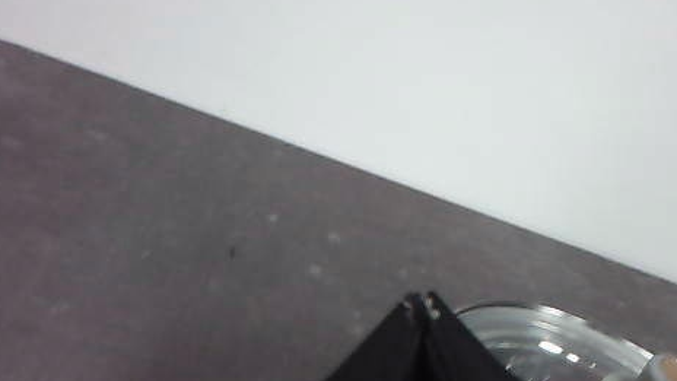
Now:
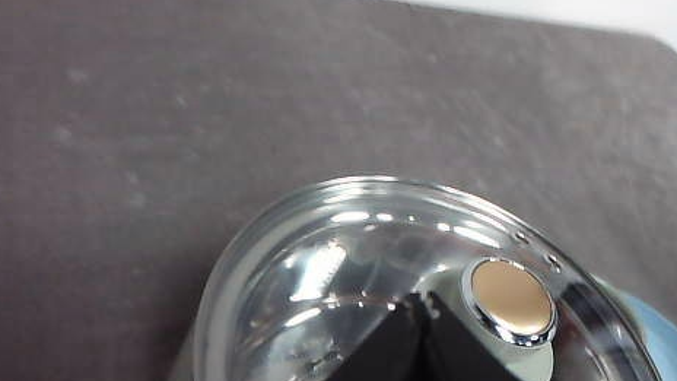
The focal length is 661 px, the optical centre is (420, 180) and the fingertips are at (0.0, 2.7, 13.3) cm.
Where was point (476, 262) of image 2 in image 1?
[664, 355]
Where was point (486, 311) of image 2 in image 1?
out of view
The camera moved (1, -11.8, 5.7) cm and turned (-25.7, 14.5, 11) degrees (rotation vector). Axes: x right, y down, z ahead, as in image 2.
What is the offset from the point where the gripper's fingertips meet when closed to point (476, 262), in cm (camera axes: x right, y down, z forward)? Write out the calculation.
In image 1: (664, 355)
Lens distortion: small
With the camera's turn undone = (664, 355) rotated by (25.7, -14.5, -11) degrees = (483, 21)
Shift in y = 21 - 262 = -241 px
Pixels from centre = 21 - 180 = -159 px
Depth = (focal length * move down - pixels from centre * move ahead) / shift = (661 * (-11.8) - (-159) * 5.7) / (-241) = (-7799.8 - (-906.3)) / (-241) = -6893.5 / (-241) = 28.6 cm
Right of the camera = (x - centre x) * depth / focal length = (476 - 420) * 28.6 / 661 = 2.4 cm
Down from the camera = (y - centre y) * depth / focal length = (262 - 180) * 28.6 / 661 = 3.5 cm
From the fingertips = (right, down, depth) - fingertips = (2.4, 3.5, 28.6) - (0.0, 2.7, 13.3) = (2.4, 0.8, 15.3) cm
Between the fingers? no
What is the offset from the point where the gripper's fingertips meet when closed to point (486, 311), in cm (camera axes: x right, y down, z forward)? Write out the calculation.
In image 1: out of view, so can't triangulate
Depth by eye ~ 27.0 cm
Right of the camera = (x - centre x) * depth / focal length = (486 - 420) * 27.0 / 661 = 2.7 cm
Down from the camera = (y - centre y) * depth / focal length = (311 - 180) * 27.0 / 661 = 5.4 cm
From the fingertips = (right, down, depth) - fingertips = (2.7, 5.4, 27.0) - (0.0, 2.7, 13.3) = (2.7, 2.7, 13.7) cm
Between the fingers? no
